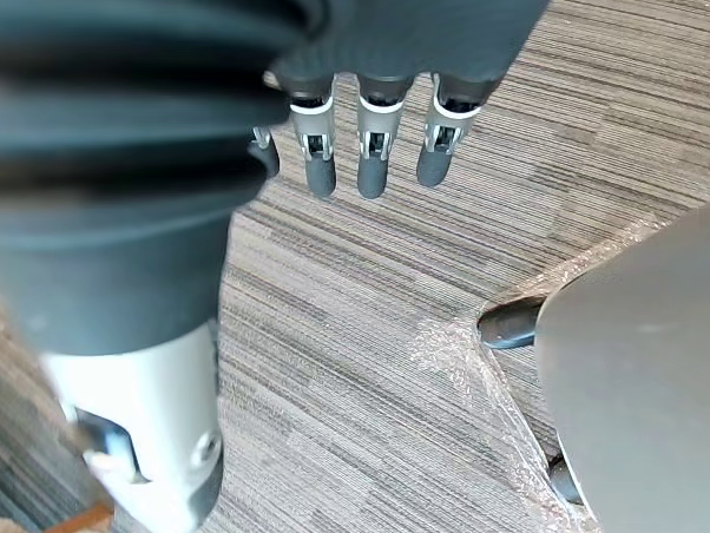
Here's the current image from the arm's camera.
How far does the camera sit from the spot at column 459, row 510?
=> 54.7 cm
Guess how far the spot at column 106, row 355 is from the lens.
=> 6.6 cm
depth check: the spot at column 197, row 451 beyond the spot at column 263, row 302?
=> nope
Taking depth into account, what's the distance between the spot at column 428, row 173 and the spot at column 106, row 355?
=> 13.5 cm
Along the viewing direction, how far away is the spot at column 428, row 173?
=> 15.8 cm
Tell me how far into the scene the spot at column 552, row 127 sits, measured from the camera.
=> 58.2 cm
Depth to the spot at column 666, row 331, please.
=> 13.2 cm
